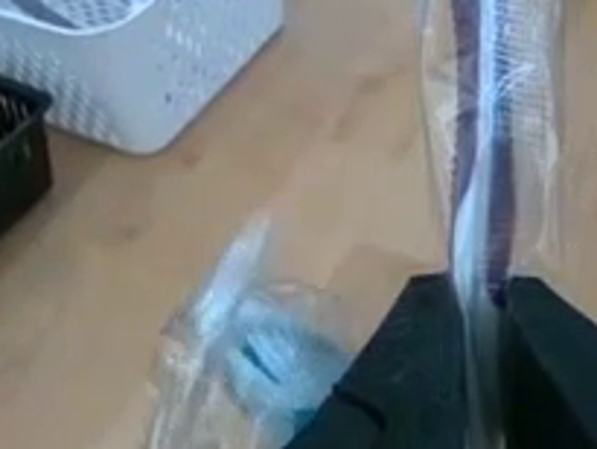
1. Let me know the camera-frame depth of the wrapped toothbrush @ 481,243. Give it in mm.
108 mm
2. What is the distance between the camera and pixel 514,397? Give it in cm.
9.0 cm
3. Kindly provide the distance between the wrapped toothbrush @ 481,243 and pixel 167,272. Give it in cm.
32.6 cm
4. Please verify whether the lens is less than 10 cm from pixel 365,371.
yes
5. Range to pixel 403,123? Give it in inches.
18.1 in
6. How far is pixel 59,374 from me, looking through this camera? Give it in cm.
39.9 cm
